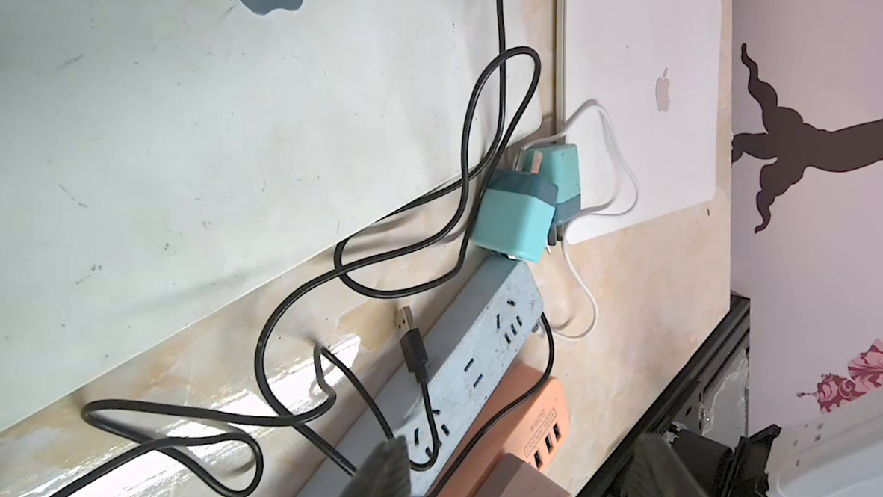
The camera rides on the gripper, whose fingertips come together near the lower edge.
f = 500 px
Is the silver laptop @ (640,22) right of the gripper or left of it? Right.
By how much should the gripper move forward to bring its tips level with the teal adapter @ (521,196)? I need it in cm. 18.8 cm.
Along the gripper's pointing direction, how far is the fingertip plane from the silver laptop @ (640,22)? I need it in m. 0.374 m.
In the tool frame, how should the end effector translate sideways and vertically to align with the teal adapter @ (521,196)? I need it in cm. Right 0.4 cm, down 4.3 cm.
